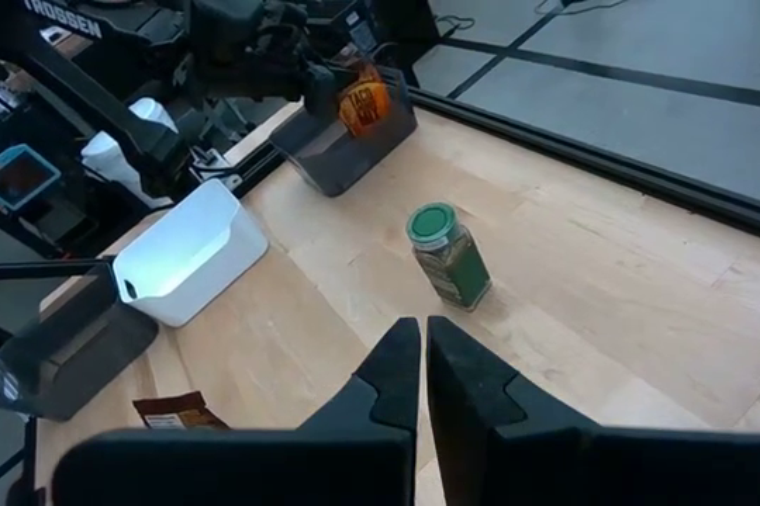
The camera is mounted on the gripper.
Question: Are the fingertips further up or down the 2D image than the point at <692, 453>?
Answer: up

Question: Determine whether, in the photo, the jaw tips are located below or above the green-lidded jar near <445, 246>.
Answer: below

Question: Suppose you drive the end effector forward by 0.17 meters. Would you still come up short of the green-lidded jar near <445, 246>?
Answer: yep

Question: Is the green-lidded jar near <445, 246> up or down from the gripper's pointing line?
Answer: down

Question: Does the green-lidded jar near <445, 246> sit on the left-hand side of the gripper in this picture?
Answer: nope

